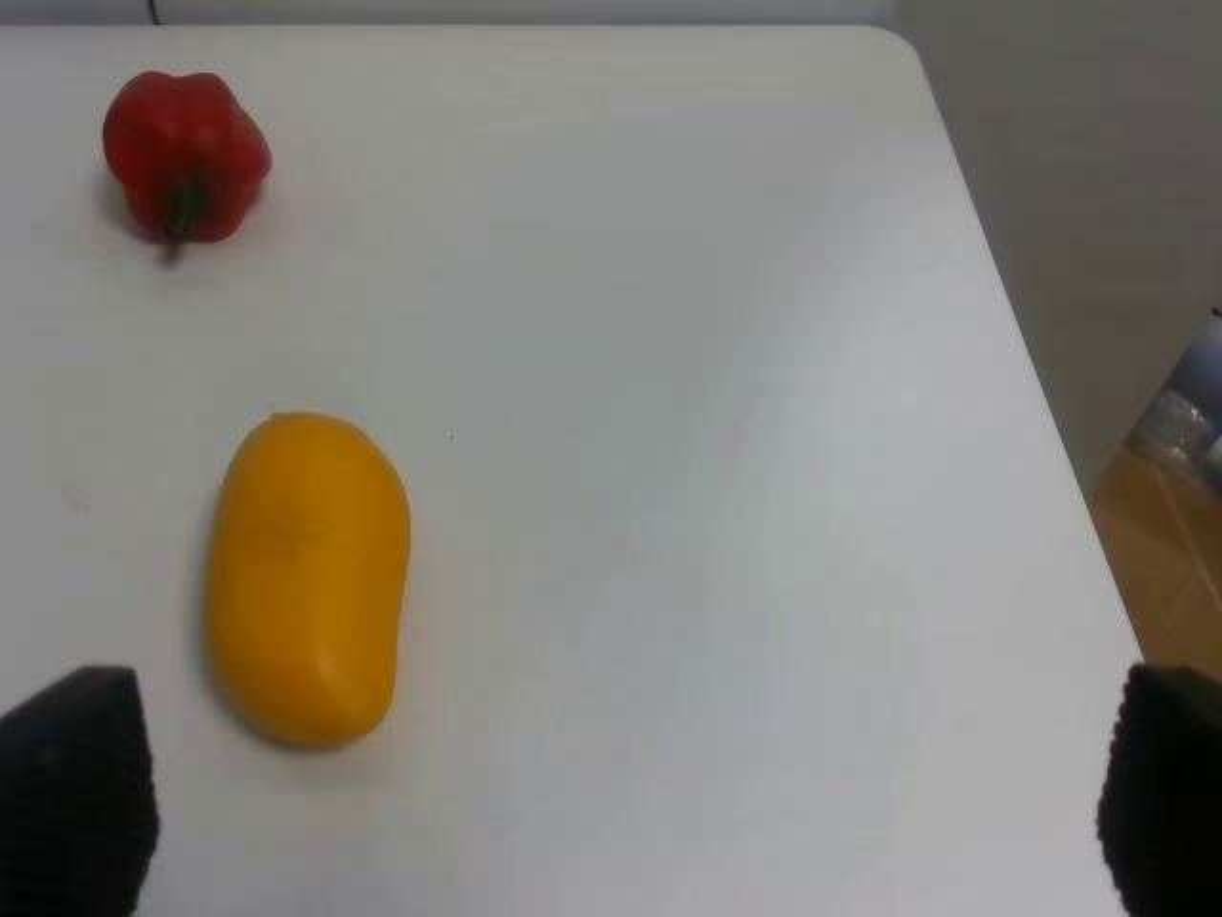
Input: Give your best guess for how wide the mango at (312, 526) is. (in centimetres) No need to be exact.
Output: About 6 cm.
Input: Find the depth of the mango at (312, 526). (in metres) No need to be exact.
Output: 0.37 m.
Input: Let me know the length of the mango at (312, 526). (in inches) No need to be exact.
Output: Roughly 4 in.
